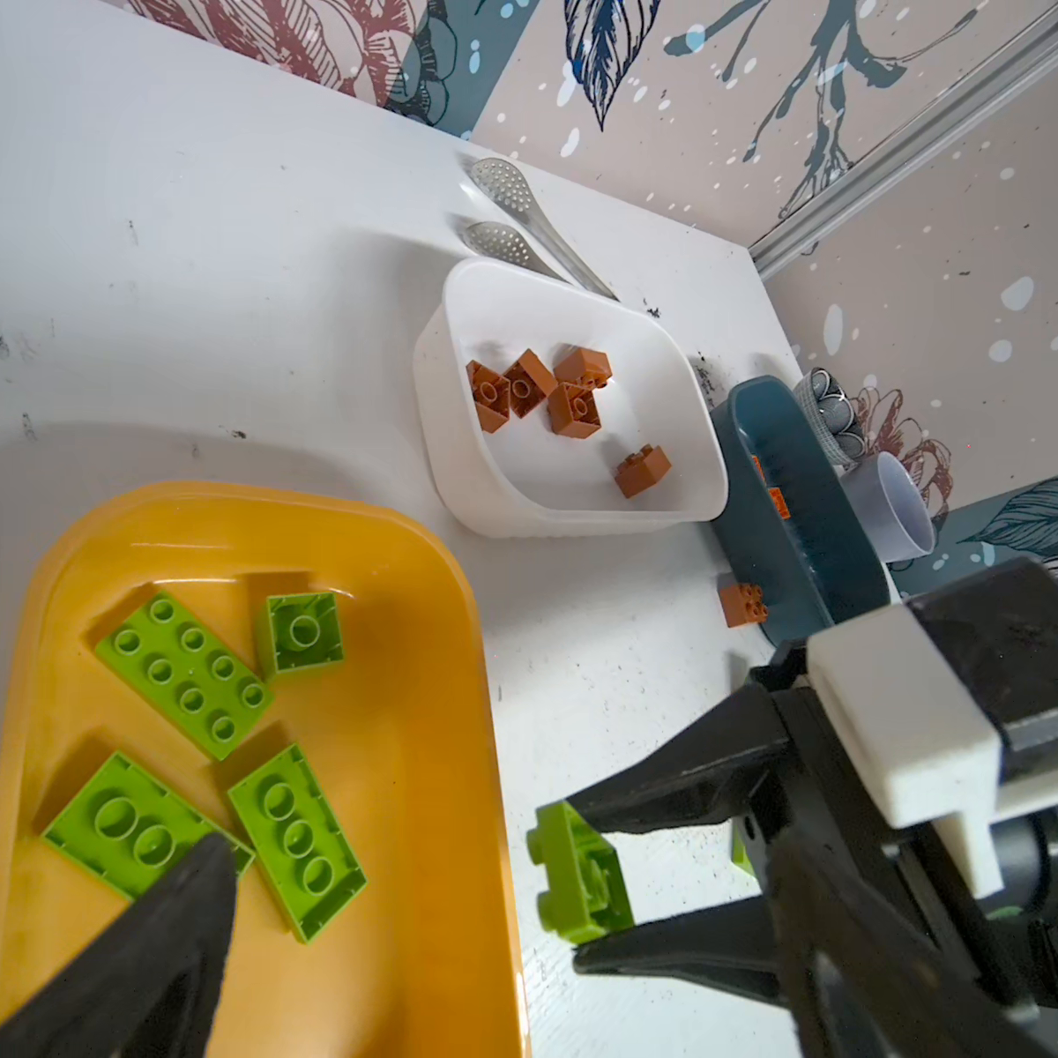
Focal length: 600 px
[INFO] the small green brick near <167, 655> overall length: 2.5 inches
[INFO] true distance the orange plate near <408, 979> to the small green brick near <167, 655>: 6.5 inches
[INFO] the small green brick near <167, 655> depth (from camera): 9.3 inches
